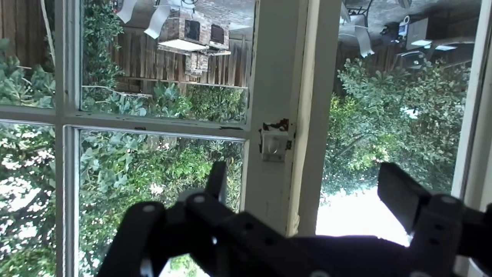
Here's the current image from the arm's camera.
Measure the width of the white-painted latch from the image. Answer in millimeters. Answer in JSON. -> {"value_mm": 32}
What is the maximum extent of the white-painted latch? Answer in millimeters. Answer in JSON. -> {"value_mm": 47}
